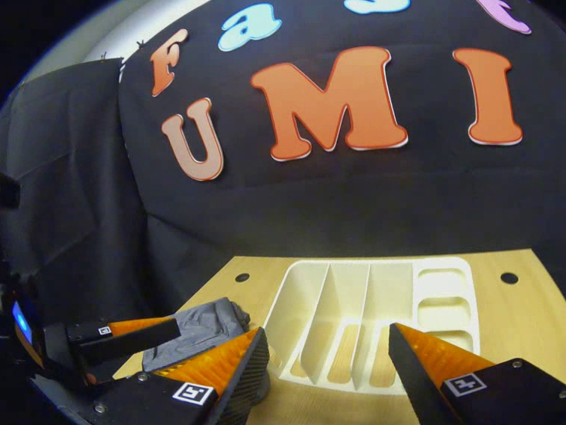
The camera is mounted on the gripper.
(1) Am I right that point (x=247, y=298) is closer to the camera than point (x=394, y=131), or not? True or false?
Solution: false
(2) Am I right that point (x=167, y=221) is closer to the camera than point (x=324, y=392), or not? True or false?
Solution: false
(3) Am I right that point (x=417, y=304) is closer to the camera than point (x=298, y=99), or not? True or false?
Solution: true
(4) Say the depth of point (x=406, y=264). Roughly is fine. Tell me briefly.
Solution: Estimated at 0.36 metres.
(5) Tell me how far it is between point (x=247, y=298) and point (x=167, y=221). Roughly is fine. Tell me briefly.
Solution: 0.61 metres or so.
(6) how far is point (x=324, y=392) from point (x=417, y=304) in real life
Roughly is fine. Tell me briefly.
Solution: 0.24 metres
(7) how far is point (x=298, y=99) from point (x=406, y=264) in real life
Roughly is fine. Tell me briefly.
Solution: About 0.47 metres, straight-line.
